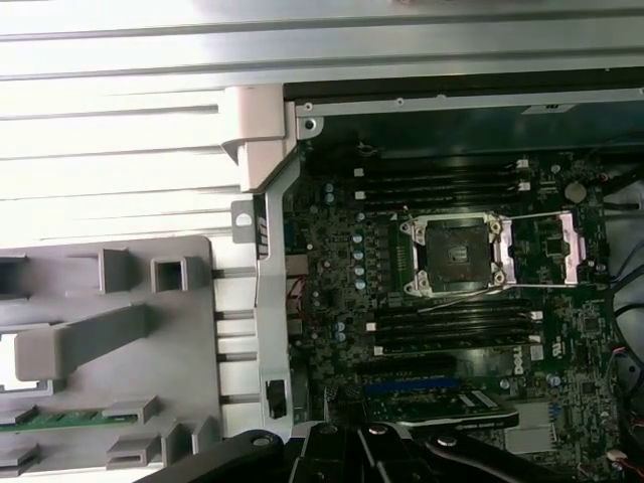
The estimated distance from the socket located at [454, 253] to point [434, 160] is 3.4 inches.
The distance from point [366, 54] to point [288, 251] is 8.2 inches.
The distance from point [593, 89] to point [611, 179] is 8.4 inches.
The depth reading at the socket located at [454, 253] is 14.2 inches.
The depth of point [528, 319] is 13.9 inches.
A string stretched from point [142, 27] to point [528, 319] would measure 18.0 inches.
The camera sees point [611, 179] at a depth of 15.1 inches.
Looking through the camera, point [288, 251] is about 14.0 inches away.
